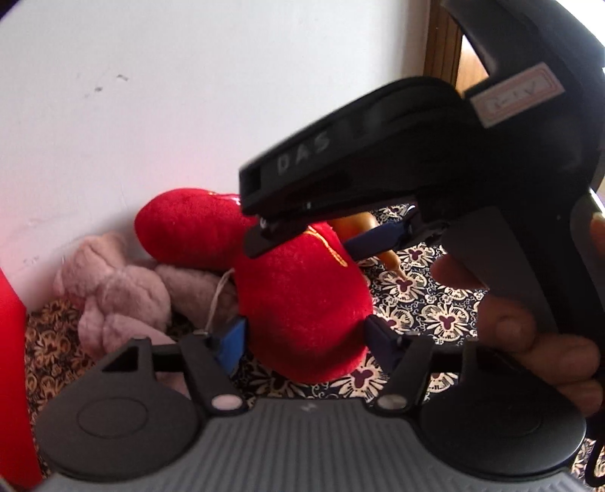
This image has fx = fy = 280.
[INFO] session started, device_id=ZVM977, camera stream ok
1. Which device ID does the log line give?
The log line gives the device ID ZVM977.
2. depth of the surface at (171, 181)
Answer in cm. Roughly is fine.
23
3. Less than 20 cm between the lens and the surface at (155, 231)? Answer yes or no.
Yes.
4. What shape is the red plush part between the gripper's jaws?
Rounded and plump
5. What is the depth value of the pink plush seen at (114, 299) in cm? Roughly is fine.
15
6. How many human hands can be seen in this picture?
There is one hand in view.
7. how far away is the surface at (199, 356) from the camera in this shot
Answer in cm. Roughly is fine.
8
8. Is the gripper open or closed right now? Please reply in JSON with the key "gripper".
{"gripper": "open"}
